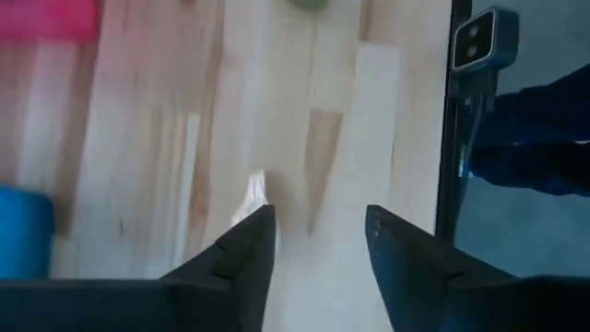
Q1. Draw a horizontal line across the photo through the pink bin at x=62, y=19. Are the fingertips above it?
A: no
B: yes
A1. A

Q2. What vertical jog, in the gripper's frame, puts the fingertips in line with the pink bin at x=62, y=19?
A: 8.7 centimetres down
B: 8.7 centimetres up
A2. B

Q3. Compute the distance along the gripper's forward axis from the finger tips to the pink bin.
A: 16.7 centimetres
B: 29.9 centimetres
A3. A

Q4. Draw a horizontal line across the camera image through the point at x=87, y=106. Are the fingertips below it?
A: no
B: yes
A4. B

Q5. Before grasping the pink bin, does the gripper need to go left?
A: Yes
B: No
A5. A

